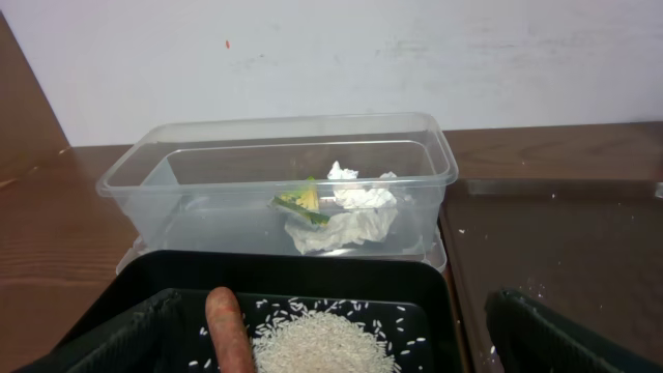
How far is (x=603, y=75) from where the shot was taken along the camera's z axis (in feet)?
1.823

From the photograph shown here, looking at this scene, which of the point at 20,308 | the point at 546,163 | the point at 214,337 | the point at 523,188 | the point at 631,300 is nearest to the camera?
the point at 214,337

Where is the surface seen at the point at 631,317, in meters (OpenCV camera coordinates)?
(0.236, 0.104, 0.265)

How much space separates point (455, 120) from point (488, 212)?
266 millimetres

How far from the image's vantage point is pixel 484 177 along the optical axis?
460 millimetres

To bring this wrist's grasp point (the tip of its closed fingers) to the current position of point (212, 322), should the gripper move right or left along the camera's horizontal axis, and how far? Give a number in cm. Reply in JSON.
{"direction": "left", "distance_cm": 9.2}

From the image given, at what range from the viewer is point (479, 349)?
248mm

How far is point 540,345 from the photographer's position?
73 mm

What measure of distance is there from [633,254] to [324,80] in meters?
0.468

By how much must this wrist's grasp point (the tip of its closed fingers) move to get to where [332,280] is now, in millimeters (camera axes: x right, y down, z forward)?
(-1, 48, 197)

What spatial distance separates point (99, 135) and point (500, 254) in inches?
27.94

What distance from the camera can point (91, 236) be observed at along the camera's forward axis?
1.304ft

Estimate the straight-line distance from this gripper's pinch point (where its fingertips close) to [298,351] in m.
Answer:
0.185

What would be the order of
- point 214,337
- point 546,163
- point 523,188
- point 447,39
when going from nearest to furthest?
point 214,337
point 523,188
point 546,163
point 447,39

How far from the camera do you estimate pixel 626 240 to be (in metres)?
0.338

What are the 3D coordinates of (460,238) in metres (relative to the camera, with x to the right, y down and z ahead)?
(0.134, 0.055, 0.355)

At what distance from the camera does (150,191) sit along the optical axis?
288 mm

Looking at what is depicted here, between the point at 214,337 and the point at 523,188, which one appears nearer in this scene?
the point at 214,337

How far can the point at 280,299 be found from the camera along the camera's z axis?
30.0 centimetres

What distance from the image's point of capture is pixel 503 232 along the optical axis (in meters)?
0.359

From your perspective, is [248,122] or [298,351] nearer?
[298,351]

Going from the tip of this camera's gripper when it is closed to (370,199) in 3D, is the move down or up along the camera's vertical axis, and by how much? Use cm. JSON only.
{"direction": "up", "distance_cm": 2.3}

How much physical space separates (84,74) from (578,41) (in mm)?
831

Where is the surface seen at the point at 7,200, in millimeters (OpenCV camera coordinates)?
(-476, 20, 486)

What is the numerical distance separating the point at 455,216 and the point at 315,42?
35.4 cm

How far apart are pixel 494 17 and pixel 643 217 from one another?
0.345 meters
